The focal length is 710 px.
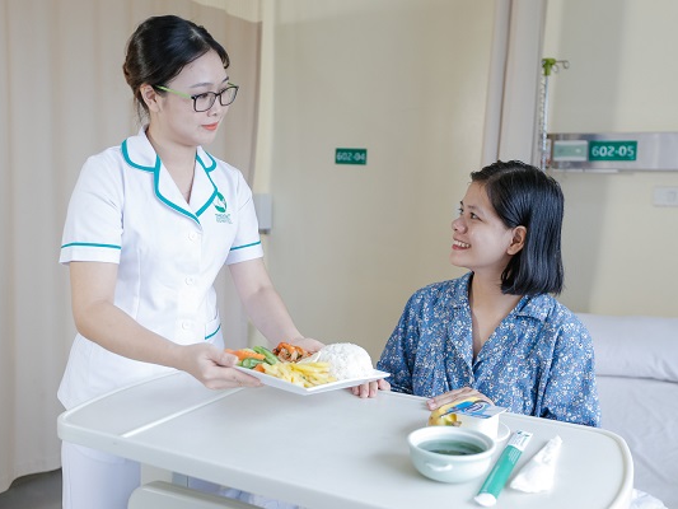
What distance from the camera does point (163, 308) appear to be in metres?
1.57

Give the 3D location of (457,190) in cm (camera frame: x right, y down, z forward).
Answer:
(58, -32, 348)

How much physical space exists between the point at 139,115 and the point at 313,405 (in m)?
0.89

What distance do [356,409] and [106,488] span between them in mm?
591

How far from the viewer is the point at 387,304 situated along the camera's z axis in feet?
12.4

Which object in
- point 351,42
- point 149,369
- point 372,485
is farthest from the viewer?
point 351,42

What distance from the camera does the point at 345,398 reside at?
132cm

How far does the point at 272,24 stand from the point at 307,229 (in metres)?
1.17

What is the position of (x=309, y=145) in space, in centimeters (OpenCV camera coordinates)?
(-16, -61, 395)

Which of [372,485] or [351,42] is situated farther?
[351,42]

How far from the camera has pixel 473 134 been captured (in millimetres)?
3423

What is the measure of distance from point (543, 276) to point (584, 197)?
66.0 inches

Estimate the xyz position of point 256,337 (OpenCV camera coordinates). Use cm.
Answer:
(-49, 49, 416)

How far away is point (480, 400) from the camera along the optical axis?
4.01 feet

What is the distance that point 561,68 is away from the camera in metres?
3.11

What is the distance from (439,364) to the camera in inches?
64.6

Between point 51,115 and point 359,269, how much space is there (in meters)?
1.74

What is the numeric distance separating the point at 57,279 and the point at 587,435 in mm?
2346

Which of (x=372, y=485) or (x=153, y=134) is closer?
(x=372, y=485)

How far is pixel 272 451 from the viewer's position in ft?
3.44

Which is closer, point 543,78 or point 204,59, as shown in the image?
point 204,59

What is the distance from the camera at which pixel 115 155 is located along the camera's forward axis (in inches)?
60.8

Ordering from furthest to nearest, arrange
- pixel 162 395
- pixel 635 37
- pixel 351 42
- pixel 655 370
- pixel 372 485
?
1. pixel 351 42
2. pixel 635 37
3. pixel 655 370
4. pixel 162 395
5. pixel 372 485
